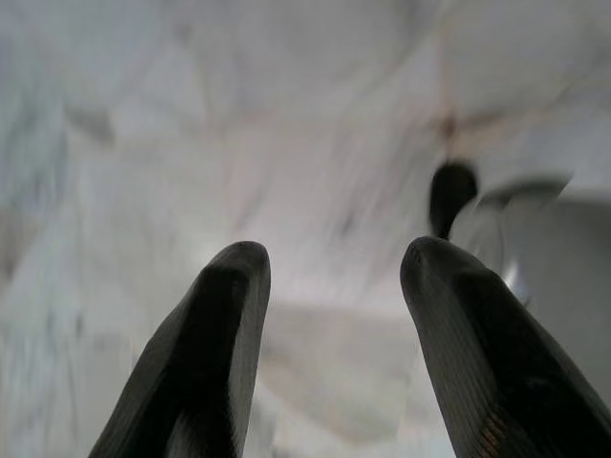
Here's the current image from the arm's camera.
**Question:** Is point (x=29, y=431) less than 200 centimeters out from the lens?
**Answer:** yes

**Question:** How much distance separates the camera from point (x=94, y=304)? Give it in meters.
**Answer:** 0.826 meters

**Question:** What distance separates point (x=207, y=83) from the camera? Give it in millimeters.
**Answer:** 683 millimeters

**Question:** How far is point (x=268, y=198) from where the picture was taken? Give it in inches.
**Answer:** 26.1 inches

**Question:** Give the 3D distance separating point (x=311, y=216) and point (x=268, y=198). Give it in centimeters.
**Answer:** 8.0 centimeters

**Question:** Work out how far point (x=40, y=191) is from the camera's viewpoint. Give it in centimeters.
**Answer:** 82.4 centimeters

